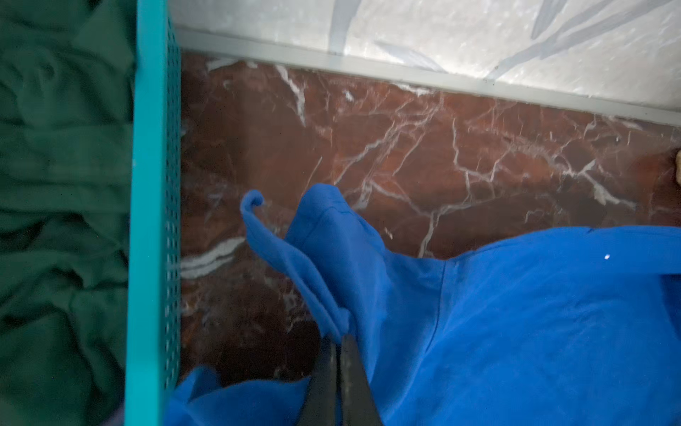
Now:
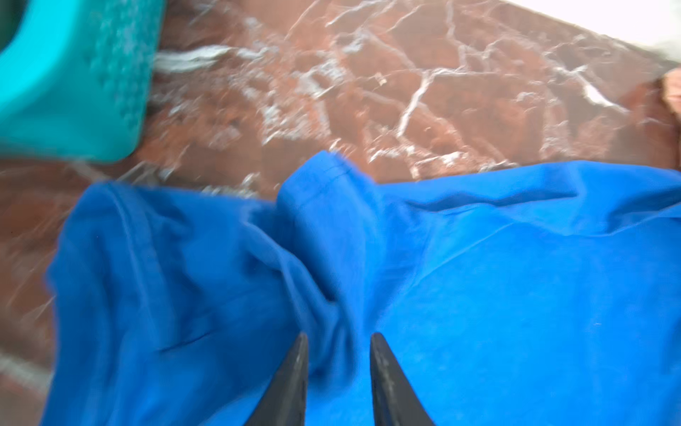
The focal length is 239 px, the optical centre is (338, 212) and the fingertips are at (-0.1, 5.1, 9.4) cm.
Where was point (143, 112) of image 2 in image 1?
[178, 329]
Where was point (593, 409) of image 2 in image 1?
out of view
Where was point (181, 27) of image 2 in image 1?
[198, 226]
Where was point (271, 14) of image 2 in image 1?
[279, 187]
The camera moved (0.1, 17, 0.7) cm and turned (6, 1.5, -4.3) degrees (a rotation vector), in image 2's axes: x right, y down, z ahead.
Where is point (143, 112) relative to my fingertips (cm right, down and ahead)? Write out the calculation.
Match in image 1: (178, 329)
Lens distortion: small
Without the rotation = (178, 329) rotated by (-6, -1.5, 4.3) degrees = (149, 351)
Disparity in y = 351 − 112 = 239 px
Pixels from centre = 351 − 212 = 139 px
Depth = (focal length × move down − pixels from centre × move ahead) / disparity = (239 × 17 − 139 × 0.7) / 239 = (4063 − 97.3) / 239 = 3965.7 / 239 = 16.6 cm
Right of the camera ≈ -13.7 cm
Down from the camera ≈ -6.5 cm
From the fingertips = (right, down, depth) − fingertips = (-13.7, -6.5, 16.6) − (-0.1, 5.1, 9.4) = (-13.6, -11.6, 7.2) cm
Is that point where the fingertips would close? no
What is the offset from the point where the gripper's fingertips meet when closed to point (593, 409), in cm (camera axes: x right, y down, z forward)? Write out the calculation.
Match in image 1: out of view, so can't triangulate
Estimated depth ≈ 19.5 cm
Right of the camera ≈ 20.9 cm
Down from the camera ≈ 15.1 cm
From the fingertips = (right, down, depth) − fingertips = (20.9, 15.1, 19.5) − (-0.1, 5.1, 9.4) = (21.0, 10.0, 10.1) cm
Is that point where the fingertips would close? no
